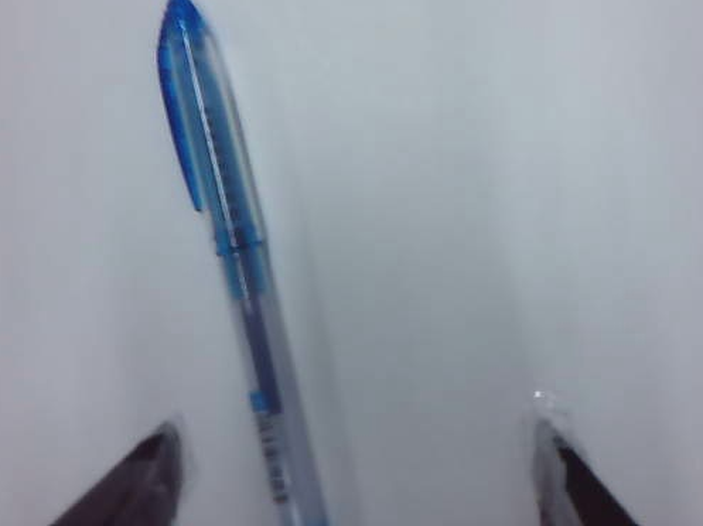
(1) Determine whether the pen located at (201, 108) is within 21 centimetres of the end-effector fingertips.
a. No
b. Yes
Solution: b. Yes
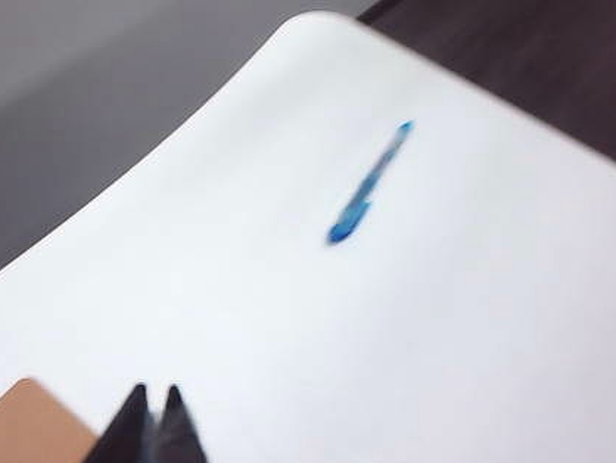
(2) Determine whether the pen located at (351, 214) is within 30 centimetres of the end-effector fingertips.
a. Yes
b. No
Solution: b. No
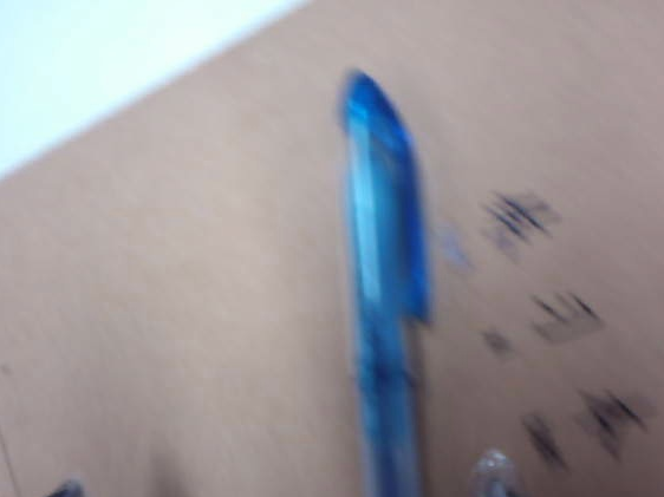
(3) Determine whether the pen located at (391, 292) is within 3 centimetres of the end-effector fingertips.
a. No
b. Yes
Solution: a. No
